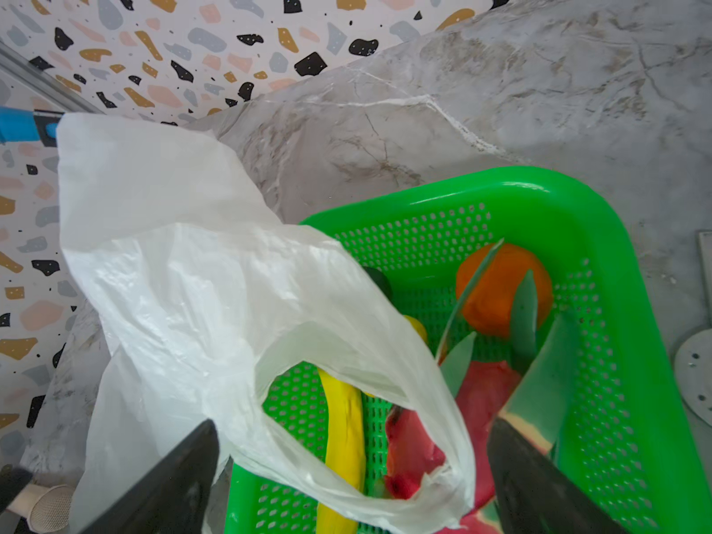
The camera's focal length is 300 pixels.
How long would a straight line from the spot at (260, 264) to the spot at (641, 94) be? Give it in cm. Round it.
Approx. 37 centimetres.

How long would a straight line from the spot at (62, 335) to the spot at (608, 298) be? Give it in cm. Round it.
Approx. 90 centimetres.

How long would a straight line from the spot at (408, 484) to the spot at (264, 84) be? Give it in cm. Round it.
Approx. 61 centimetres.

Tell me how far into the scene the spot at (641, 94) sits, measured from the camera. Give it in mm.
Approx. 275 millimetres.

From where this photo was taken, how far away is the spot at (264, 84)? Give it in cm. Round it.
Approx. 56 centimetres.

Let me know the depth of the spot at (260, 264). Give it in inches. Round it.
Approx. 6 inches.

